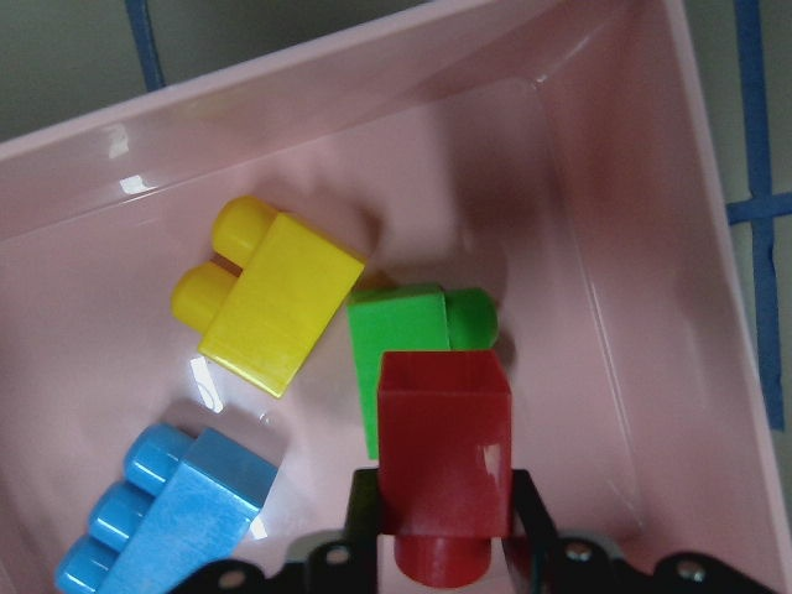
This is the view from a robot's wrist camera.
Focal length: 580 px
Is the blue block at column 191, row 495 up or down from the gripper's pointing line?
It's down.
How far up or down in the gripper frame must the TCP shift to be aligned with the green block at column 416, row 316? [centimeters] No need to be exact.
Move 4 centimeters up.
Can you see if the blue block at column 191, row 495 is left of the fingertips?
yep
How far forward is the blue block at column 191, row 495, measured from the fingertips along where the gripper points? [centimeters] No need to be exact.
Something like 7 centimeters.
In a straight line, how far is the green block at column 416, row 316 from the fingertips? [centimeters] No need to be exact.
It measures 8 centimeters.
